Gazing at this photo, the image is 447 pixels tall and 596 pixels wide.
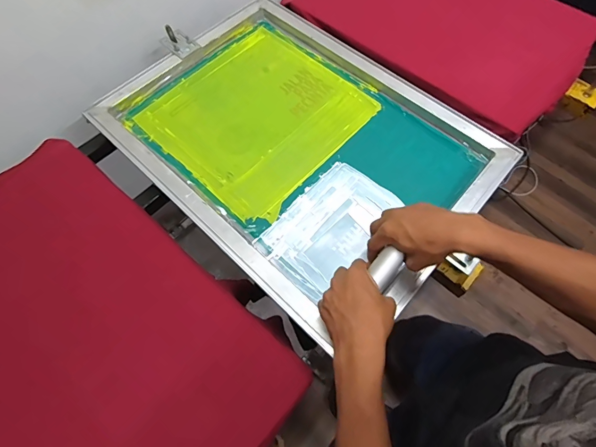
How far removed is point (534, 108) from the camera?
2.282 feet

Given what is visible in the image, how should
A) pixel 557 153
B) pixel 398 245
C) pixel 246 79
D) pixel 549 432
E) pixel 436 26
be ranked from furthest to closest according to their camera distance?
1. pixel 557 153
2. pixel 436 26
3. pixel 246 79
4. pixel 398 245
5. pixel 549 432

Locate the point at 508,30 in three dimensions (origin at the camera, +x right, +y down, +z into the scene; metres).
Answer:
(0.462, -0.425, 0.724)

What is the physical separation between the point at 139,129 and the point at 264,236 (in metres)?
0.34

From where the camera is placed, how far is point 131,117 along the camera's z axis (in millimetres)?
733

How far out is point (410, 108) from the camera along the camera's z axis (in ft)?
2.20

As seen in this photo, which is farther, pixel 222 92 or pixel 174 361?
pixel 222 92

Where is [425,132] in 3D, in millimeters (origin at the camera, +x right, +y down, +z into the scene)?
(244, -174, 657)

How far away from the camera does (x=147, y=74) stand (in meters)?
0.76

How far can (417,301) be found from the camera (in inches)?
53.84

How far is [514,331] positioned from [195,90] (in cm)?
129.7

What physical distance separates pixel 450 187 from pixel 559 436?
16.66 inches

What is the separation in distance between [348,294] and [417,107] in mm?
431

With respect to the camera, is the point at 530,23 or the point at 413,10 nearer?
the point at 530,23

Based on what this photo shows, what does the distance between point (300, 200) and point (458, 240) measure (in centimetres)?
30.1

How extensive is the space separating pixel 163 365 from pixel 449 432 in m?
0.42

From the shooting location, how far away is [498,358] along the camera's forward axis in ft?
1.44

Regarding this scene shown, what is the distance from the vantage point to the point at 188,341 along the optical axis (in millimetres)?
632

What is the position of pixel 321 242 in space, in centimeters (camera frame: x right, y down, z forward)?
(3.9, 2.9, 59.0)

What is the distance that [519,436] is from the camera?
275 millimetres

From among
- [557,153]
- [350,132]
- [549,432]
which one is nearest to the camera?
[549,432]

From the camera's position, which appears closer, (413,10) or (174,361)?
(174,361)

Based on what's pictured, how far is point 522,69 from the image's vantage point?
0.70 meters
